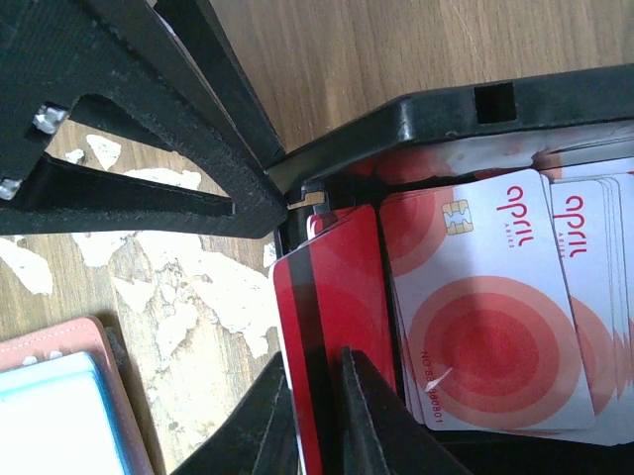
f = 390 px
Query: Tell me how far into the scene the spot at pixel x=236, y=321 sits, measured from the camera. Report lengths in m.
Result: 0.159 meters.
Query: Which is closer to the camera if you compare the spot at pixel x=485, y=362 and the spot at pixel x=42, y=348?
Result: The spot at pixel x=485, y=362.
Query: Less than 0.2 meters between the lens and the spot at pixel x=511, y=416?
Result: Yes.
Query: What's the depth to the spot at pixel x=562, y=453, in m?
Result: 0.130 meters.
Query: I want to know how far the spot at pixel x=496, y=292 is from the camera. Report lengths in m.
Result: 0.131 meters.
